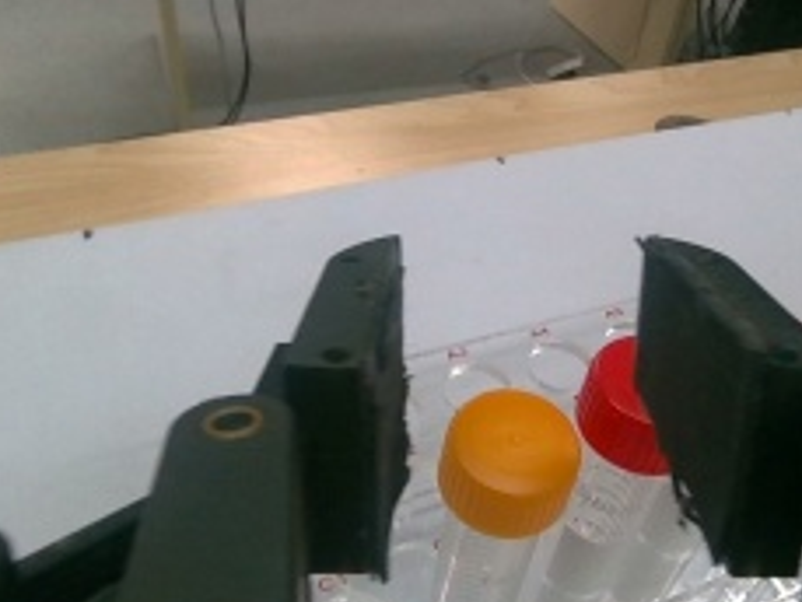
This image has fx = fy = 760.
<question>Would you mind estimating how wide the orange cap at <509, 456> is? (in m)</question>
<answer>0.016 m</answer>
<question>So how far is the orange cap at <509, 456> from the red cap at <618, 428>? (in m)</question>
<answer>0.015 m</answer>
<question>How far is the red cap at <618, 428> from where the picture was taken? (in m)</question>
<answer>0.099 m</answer>
